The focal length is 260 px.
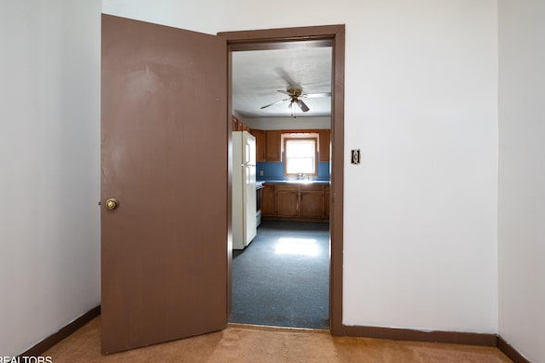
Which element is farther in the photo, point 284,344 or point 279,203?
point 279,203

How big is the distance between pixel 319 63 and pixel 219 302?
2.85 meters

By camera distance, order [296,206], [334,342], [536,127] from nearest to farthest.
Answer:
[536,127] < [334,342] < [296,206]

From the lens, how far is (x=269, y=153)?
6419mm

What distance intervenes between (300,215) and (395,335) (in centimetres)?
418

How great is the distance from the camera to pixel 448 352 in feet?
5.29

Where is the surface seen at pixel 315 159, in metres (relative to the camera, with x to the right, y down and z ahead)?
(1.06, -0.54, 6.37)

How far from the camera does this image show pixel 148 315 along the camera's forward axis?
1.61m

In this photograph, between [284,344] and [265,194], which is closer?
[284,344]

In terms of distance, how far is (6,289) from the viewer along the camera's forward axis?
1.35m

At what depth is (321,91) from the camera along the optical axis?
14.4 feet

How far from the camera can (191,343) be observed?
165 cm

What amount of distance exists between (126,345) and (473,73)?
9.13 ft

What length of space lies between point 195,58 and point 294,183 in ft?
14.5

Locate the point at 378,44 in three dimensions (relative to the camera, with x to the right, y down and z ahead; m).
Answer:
(0.71, -0.91, 1.73)

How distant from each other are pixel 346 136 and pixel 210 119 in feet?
3.02

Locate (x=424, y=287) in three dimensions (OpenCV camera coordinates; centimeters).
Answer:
(101, 70, 173)

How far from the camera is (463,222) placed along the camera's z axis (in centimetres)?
171

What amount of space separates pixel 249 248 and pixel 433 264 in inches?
102

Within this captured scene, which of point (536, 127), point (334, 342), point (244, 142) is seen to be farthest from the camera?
point (244, 142)

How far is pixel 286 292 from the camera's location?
2.43m

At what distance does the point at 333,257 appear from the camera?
1788 mm

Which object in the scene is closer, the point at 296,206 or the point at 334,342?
the point at 334,342
